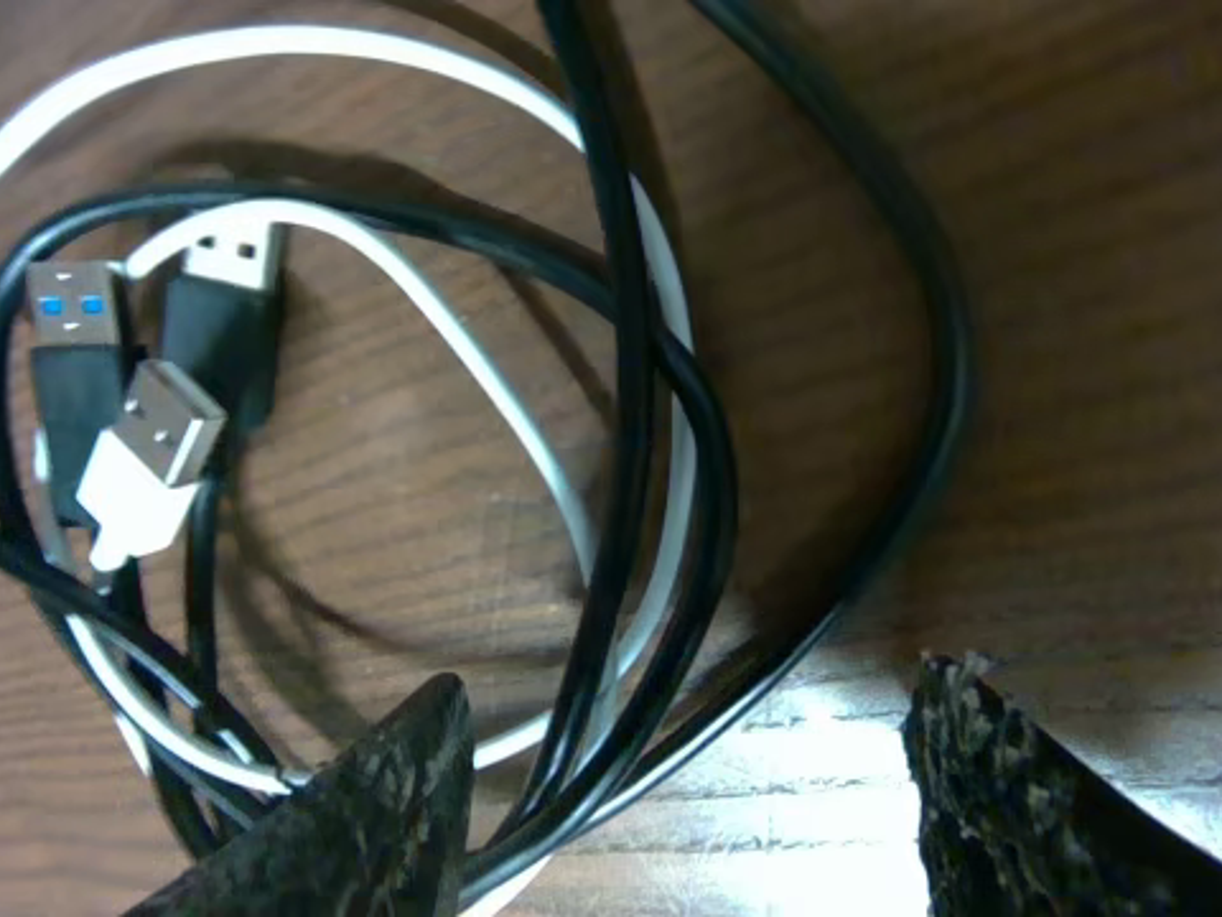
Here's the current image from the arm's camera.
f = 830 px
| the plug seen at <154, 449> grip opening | 1.4 cm |
